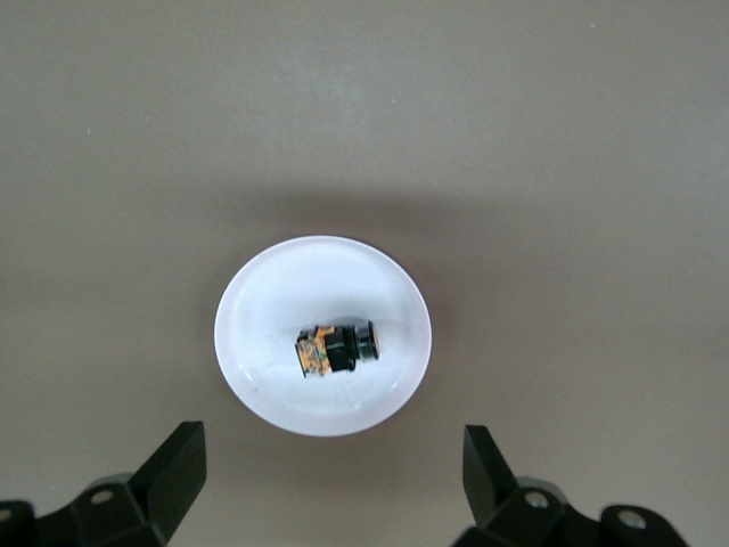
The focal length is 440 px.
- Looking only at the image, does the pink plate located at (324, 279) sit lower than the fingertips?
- No.
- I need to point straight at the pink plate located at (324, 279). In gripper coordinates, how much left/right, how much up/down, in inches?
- It's 0.9 in to the left and 1.2 in up.
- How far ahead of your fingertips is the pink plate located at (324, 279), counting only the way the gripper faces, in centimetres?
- 21.5 cm.
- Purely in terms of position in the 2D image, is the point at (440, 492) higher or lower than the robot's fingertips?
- The point at (440, 492) is lower in the 2D image.
